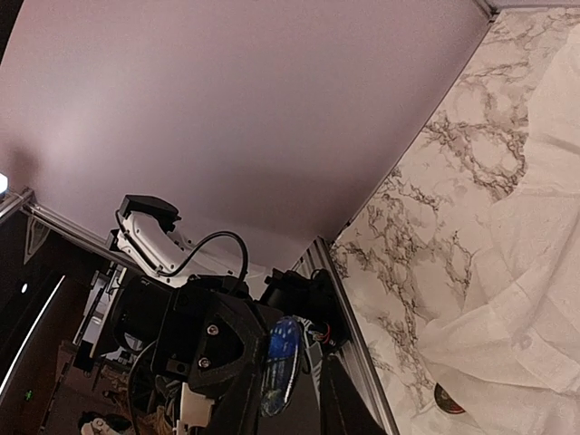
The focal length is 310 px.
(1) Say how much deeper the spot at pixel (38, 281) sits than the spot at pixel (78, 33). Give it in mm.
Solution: 3067
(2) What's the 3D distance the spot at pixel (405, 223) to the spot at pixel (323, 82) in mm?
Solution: 325
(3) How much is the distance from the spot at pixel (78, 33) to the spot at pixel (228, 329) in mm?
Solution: 670
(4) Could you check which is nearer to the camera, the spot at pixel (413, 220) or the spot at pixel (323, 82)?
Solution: spot at pixel (413, 220)
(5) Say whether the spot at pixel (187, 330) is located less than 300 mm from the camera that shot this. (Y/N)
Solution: Y
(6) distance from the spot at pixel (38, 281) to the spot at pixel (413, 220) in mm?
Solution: 4968
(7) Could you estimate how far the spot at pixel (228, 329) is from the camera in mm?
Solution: 176
